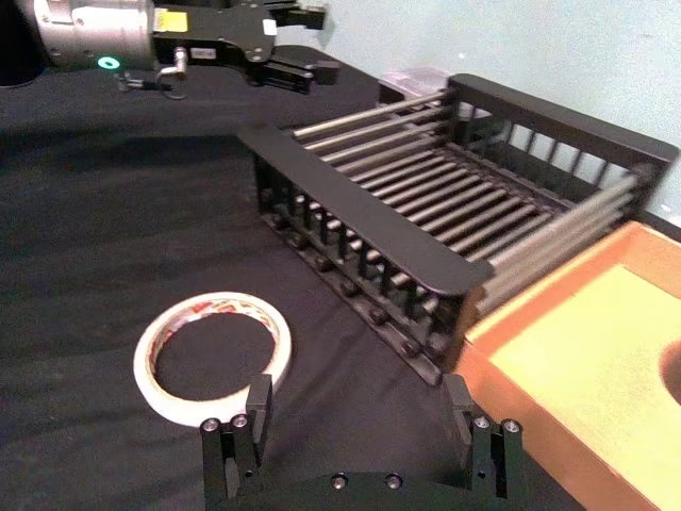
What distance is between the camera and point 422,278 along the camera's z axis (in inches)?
7.66

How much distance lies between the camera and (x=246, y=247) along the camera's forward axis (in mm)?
347

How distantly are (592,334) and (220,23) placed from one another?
14.67 inches

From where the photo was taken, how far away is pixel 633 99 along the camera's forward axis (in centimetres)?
39.0

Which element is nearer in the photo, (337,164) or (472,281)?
(472,281)

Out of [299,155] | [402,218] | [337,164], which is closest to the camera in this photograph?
[402,218]

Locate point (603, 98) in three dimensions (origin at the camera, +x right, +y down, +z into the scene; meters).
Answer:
(0.259, -0.162, 0.412)

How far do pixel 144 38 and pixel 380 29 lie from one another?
17.54 inches

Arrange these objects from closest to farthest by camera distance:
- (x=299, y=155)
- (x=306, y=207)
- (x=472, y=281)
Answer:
(x=472, y=281), (x=299, y=155), (x=306, y=207)

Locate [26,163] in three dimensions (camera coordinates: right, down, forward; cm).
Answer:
(-34.1, -10.6, 44.7)

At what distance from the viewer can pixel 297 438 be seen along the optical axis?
0.738 feet

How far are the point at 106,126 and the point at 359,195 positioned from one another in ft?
1.419

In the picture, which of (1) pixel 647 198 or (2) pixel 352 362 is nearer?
(2) pixel 352 362

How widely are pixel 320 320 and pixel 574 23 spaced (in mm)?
391

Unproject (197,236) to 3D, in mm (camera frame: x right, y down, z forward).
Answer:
(-124, -21, 357)

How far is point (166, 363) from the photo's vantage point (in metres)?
0.259

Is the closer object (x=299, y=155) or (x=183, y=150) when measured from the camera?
(x=299, y=155)

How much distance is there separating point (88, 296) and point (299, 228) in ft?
0.529

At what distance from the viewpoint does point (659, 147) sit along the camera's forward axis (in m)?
0.312

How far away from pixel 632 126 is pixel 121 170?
51.4 cm

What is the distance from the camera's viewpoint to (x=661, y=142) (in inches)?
12.52

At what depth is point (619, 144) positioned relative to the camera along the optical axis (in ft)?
1.045

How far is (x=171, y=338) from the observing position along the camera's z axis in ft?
0.900
